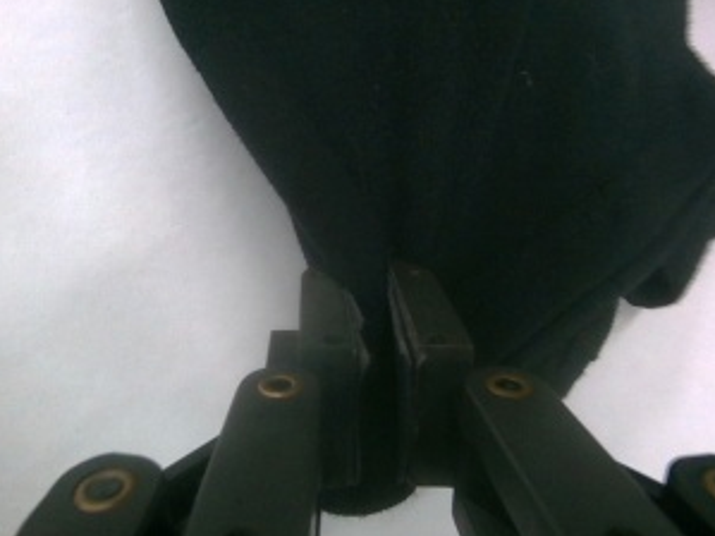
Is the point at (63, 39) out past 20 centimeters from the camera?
No.
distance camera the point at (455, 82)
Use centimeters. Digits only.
14.5
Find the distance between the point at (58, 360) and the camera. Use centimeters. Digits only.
12.5
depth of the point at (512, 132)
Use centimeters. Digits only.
15.7
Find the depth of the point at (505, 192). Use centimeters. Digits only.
15.0
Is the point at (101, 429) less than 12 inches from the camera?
Yes.
